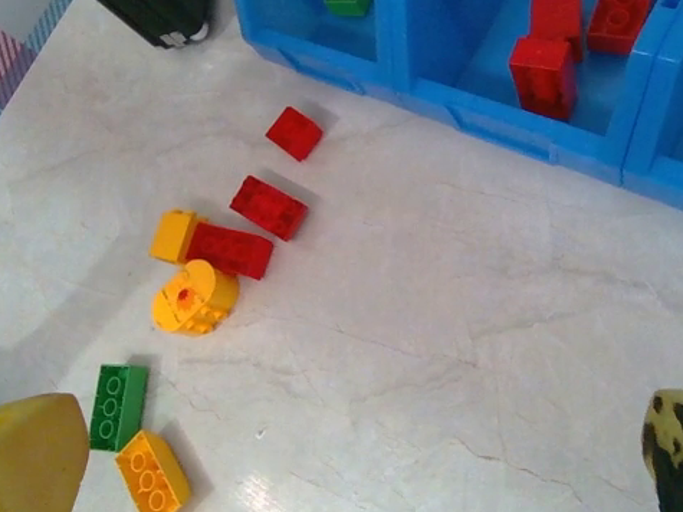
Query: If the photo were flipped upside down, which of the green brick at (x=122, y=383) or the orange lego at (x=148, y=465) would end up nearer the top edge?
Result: The orange lego.
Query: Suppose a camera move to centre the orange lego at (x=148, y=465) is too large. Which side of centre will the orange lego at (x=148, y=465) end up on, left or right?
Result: Right.
